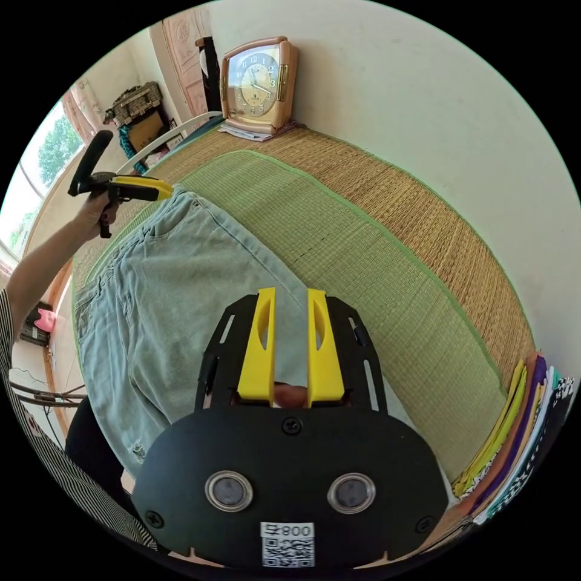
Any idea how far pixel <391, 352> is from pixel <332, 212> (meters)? 0.237 meters
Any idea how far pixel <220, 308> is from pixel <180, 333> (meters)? 0.071 meters
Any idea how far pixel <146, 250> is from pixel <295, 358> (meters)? 0.343 meters
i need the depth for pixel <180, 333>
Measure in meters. 0.214 meters
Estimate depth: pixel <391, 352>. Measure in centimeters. 19.1 centimeters
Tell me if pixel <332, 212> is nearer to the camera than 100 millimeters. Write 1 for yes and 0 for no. 0
